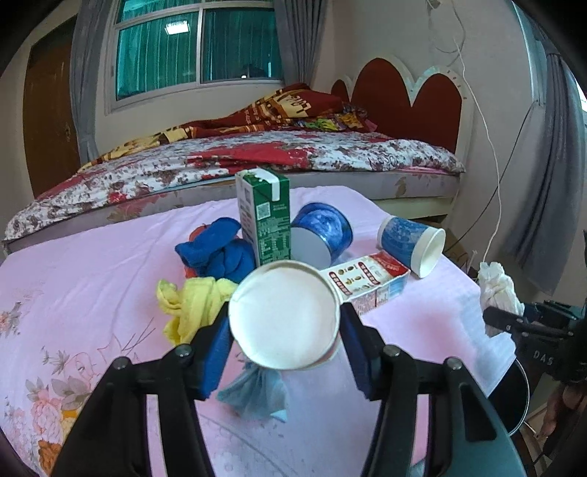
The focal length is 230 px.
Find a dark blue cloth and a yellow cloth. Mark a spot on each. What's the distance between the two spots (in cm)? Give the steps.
Dark blue cloth: at (215, 254), depth ≈ 20.3 cm
Yellow cloth: at (194, 307), depth ≈ 16.9 cm
Gap across the image ≈ 4.4 cm
Depth gap = 20.3 − 16.9 = 3.4 cm
Distance = √(gap across the image² + depth gap²) = √(4.4² + 3.4²) = 5.6 cm
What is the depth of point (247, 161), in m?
0.53
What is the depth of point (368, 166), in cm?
61.7
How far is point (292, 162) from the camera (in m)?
0.55
